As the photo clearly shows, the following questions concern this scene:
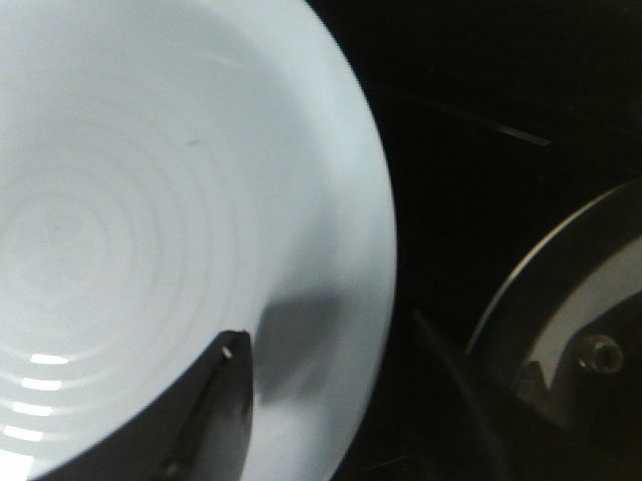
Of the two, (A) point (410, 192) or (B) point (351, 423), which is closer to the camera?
(B) point (351, 423)

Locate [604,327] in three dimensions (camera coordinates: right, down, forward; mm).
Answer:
(66, 23, 115)

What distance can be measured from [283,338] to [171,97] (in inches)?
2.81

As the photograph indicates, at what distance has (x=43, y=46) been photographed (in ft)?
0.453

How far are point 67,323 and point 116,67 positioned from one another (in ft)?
0.232

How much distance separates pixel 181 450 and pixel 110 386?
74 millimetres

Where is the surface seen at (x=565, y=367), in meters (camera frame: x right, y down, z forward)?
(0.058, 0.032, 0.116)

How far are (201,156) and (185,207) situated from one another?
0.047 feet

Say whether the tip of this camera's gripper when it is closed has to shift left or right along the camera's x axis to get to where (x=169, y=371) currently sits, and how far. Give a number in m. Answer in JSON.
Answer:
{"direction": "left", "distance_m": 0.042}

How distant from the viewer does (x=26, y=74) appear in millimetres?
139

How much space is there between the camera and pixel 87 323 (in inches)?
5.27

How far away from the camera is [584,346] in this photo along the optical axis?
116mm

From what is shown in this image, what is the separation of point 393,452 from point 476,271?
0.169ft

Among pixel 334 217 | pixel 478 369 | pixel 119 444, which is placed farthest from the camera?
pixel 334 217

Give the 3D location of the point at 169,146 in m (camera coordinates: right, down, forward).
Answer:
(-0.040, -0.022, 0.135)

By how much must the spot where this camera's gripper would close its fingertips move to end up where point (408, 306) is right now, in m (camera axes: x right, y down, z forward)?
(0.021, -0.011, 0.016)

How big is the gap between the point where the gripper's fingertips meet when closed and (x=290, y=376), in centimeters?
1.0

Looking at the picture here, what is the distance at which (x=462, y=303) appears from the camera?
13.1 cm

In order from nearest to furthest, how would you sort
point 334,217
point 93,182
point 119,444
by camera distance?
point 119,444 < point 334,217 < point 93,182

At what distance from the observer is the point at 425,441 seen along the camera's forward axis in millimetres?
93

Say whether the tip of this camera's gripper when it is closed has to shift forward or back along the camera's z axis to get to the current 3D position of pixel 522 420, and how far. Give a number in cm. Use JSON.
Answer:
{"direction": "back", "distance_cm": 4.2}

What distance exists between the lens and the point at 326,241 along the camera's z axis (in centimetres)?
11.8

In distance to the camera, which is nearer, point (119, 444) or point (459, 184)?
point (119, 444)

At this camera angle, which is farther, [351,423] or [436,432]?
[351,423]

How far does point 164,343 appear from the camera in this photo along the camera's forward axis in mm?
132

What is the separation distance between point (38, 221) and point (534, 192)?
134 millimetres

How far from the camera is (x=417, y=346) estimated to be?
100mm
